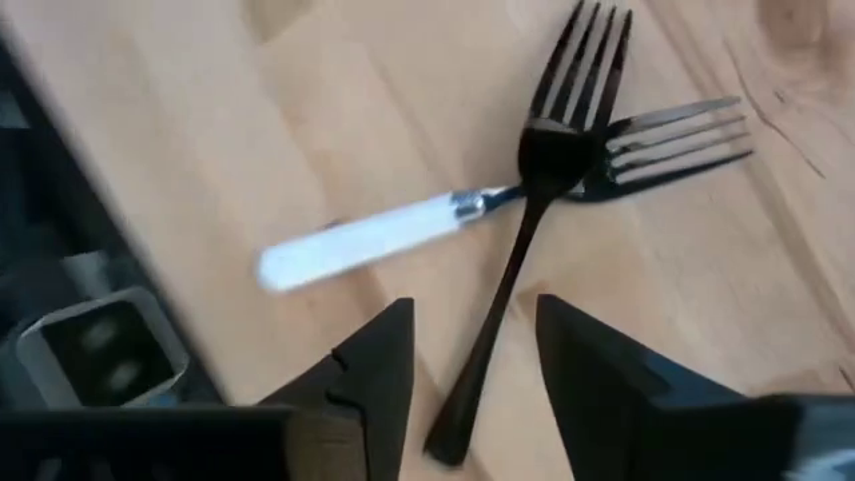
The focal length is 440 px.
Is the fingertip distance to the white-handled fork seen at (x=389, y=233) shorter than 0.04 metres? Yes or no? no
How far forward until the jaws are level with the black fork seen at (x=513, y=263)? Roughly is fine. 0.04 metres
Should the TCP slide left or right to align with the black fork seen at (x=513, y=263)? right
